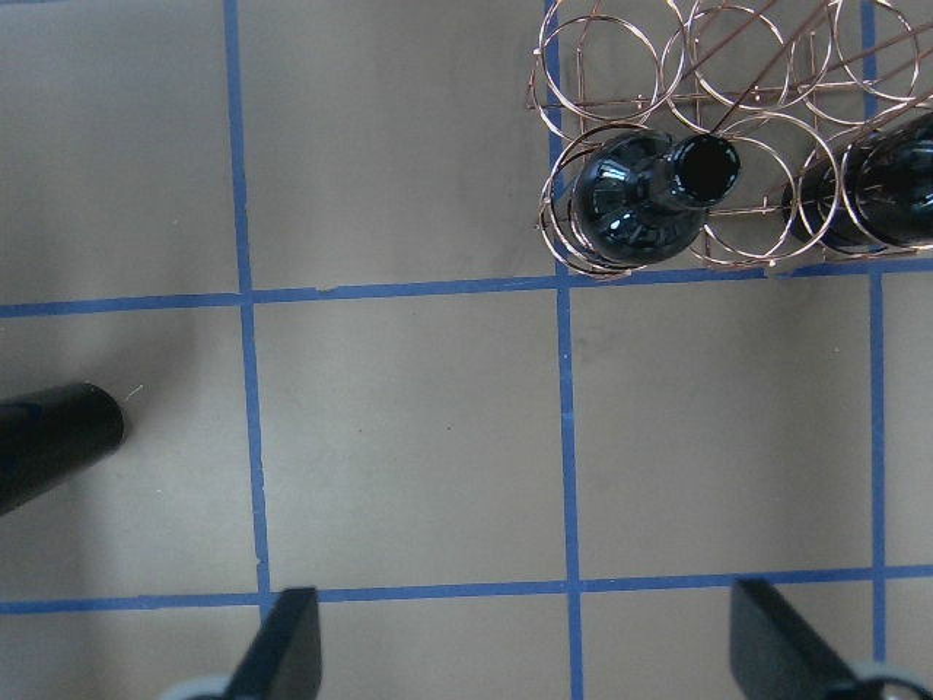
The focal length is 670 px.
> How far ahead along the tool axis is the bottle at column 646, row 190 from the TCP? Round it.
Around 17 centimetres.
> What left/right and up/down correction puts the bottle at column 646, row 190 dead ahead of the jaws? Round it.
Right by 7 centimetres, then up by 12 centimetres.
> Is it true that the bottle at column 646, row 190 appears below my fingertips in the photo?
No.
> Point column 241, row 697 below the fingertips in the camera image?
Yes.
